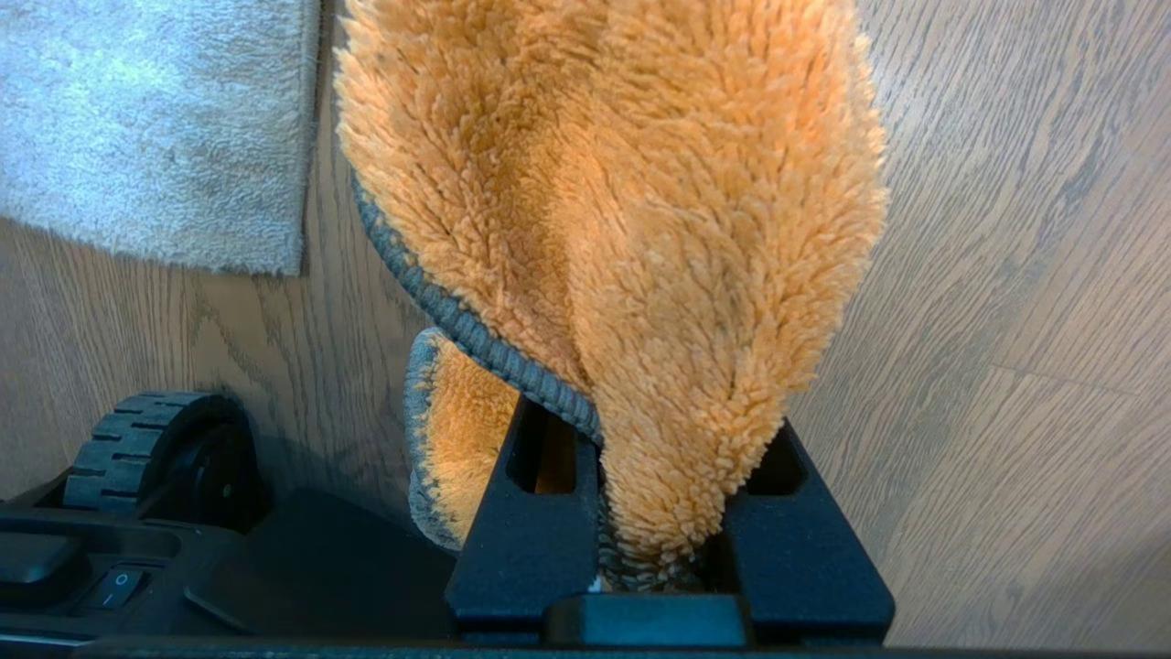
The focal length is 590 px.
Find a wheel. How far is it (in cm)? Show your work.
Location: (160, 419)
Edges: (116, 405), (166, 476)
Span in the image = sqrt((166 - 116)**2 + (476 - 405)**2) = 87 px
Physical span ~ 6.3 cm
Distance = focal length * physical span / span in the image = 590 * 6.3 / 87 = 42.7 cm
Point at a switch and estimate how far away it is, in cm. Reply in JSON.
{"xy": [123, 579], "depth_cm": 36.5}
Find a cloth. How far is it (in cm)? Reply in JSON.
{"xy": [156, 88], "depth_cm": 37.4}
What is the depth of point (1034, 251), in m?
0.432
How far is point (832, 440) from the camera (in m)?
0.509
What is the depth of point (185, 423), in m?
0.432
